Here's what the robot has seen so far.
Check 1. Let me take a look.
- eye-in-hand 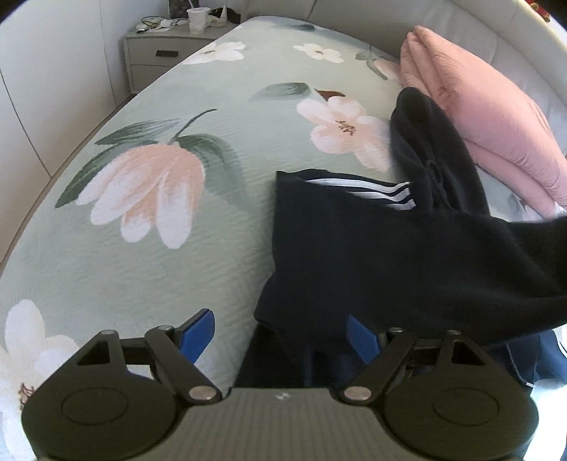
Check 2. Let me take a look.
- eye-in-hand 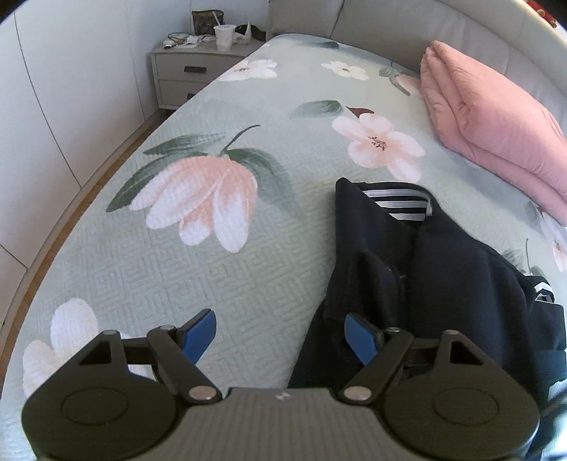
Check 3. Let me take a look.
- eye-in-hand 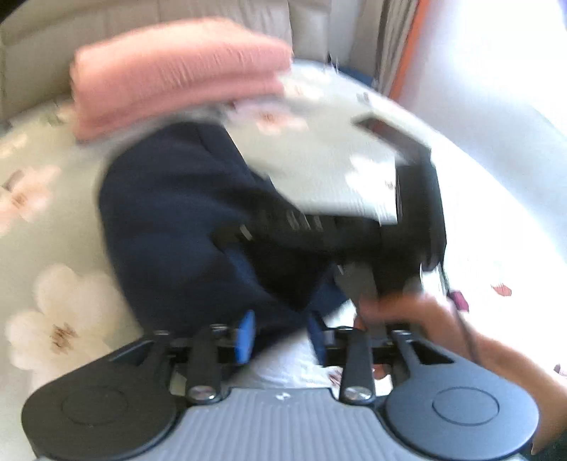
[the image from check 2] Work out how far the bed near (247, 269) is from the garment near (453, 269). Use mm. About 250mm, straight-line.
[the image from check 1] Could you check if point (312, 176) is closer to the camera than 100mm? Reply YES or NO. NO
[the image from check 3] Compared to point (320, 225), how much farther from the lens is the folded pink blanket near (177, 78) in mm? Something like 343mm.
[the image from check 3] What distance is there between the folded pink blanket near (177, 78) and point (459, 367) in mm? roughly 715mm
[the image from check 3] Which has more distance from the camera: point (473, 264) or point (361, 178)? It would be point (361, 178).
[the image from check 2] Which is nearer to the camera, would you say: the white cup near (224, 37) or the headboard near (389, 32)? The headboard is nearer the lens.
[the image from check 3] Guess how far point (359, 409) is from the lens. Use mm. Close to 54mm.
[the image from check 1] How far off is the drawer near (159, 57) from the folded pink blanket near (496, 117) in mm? Looks like 1207mm.
